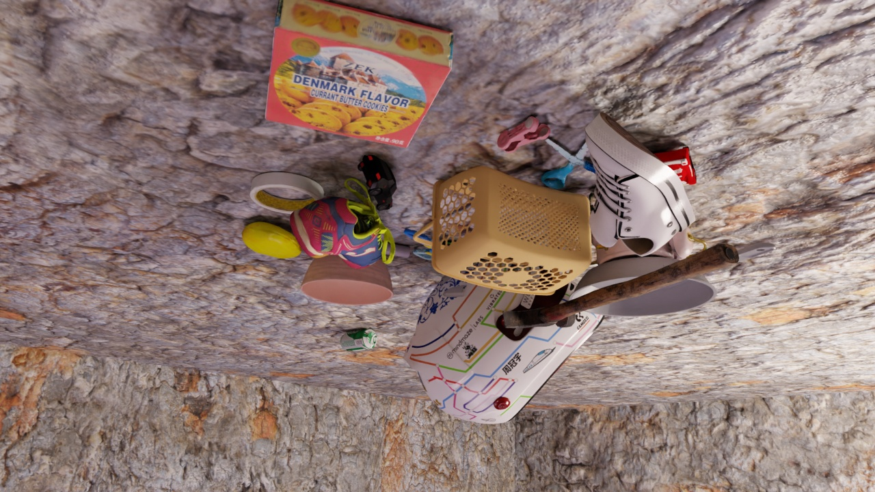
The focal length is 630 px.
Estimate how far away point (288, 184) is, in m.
0.817
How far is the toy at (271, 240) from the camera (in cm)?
96.1
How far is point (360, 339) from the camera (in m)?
1.617
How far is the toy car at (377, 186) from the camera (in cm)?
75.9
